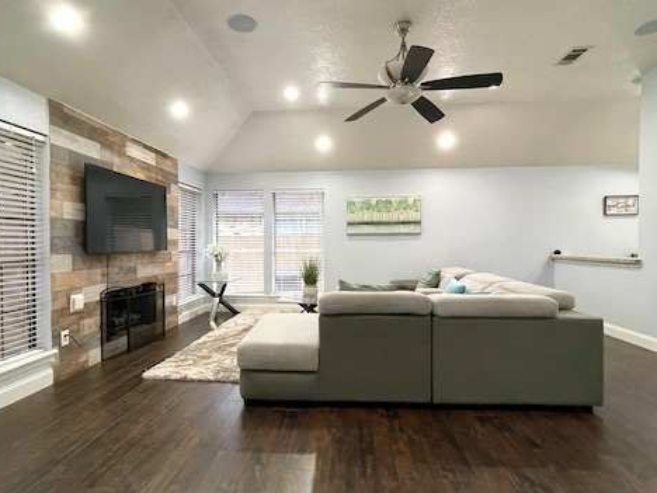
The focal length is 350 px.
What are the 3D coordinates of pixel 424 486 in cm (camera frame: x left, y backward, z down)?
(-45, -165, 112)

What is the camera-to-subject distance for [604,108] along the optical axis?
486 cm

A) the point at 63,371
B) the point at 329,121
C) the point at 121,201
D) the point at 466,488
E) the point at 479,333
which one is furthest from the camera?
the point at 329,121

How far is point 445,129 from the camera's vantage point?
5.23 m

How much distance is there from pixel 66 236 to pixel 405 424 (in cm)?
318

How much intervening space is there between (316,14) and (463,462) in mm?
3205

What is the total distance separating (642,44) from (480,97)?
159 centimetres

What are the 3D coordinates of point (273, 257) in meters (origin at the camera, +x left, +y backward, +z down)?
(0.99, -6.19, 0.20)

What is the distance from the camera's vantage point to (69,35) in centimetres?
248

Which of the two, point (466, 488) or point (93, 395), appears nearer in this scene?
point (466, 488)

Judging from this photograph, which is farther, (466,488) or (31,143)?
(31,143)

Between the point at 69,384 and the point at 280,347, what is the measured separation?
1.93 meters

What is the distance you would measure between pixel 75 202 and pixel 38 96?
90cm

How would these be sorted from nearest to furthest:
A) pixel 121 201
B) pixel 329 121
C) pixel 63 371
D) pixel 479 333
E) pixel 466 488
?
pixel 466 488, pixel 479 333, pixel 63 371, pixel 121 201, pixel 329 121

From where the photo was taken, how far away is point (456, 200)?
5.90m

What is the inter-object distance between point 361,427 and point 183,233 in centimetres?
431

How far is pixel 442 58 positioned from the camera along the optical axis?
351cm

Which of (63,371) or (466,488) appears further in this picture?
(63,371)

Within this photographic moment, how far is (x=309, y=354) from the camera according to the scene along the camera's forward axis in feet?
8.09

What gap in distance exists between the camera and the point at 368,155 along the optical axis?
223 inches

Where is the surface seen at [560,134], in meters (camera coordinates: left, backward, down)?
(-3.39, -5.24, -1.64)

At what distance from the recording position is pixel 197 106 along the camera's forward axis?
4.11 meters

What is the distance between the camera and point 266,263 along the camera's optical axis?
6.17 metres
